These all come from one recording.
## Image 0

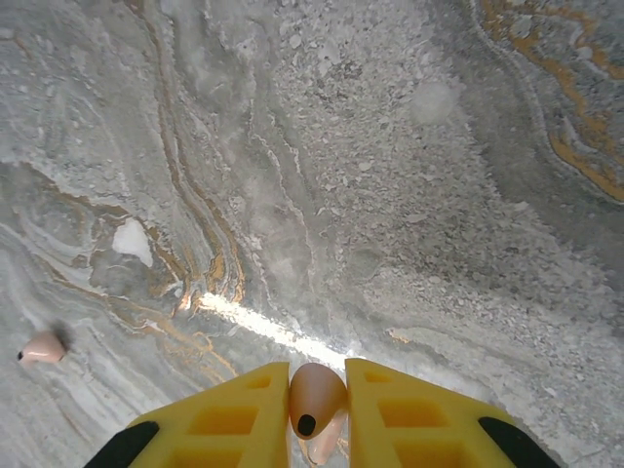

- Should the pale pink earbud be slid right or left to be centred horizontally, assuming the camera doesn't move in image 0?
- right
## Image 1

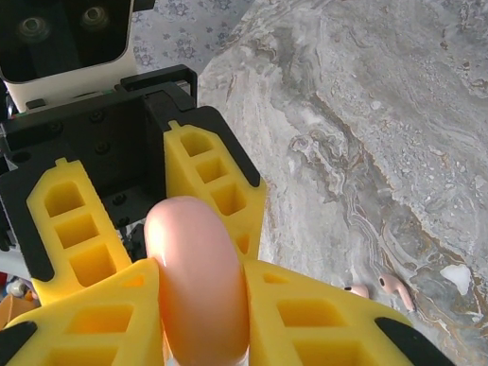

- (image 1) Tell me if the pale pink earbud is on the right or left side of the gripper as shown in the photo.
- right
